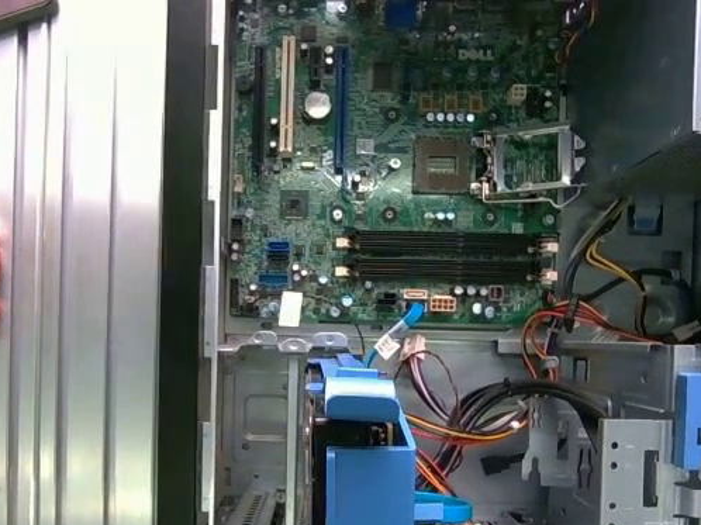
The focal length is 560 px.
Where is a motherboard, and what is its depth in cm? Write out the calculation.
Location: (401, 137)
Endpoints: (232, 163), (562, 163)
Apparent size = 562 - 232 = 330 px
Real size ≈ 24.3 cm
Distance from the camera = focal length · real size / apparent size = 560 · 24.3 / 330 = 41.2 cm
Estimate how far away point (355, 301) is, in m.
0.416
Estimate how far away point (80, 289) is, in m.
0.442
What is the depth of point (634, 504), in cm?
27.1
